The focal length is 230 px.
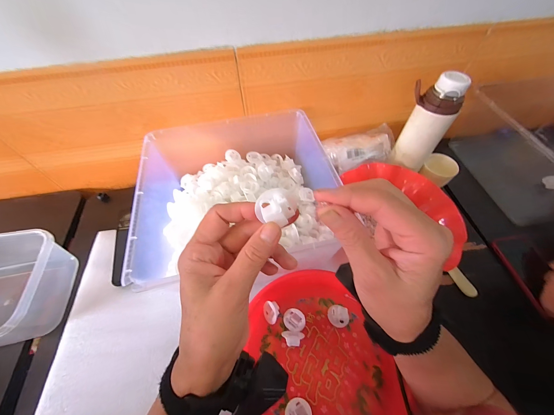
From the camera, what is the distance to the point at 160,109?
440 mm

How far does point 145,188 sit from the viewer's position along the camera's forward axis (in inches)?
16.74

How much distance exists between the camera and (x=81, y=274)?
431mm

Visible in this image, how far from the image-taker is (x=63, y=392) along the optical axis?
13.05 inches

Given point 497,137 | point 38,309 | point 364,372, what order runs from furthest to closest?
point 497,137 → point 38,309 → point 364,372

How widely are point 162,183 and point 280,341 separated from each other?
0.355 meters

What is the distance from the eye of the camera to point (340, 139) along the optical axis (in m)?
0.501

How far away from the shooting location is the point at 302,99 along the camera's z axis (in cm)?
47.2

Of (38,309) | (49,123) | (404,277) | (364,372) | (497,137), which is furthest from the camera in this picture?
(497,137)

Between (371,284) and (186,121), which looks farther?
(186,121)

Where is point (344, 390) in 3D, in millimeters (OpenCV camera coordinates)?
(92, 250, 318)

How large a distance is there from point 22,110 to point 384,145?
0.680m

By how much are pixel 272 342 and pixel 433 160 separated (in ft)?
1.716

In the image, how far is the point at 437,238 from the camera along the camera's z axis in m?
0.145

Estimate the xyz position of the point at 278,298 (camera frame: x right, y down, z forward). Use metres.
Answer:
(0.002, 0.147, 0.375)

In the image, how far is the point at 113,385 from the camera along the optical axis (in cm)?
33.8

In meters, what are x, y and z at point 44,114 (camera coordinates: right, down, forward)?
(-0.416, -0.167, 0.416)

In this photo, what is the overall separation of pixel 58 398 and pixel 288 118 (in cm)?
57.2

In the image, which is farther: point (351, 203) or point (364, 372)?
point (364, 372)

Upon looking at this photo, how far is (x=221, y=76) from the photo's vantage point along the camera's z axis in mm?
407

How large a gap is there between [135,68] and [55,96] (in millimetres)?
152

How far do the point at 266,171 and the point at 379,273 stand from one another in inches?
12.81
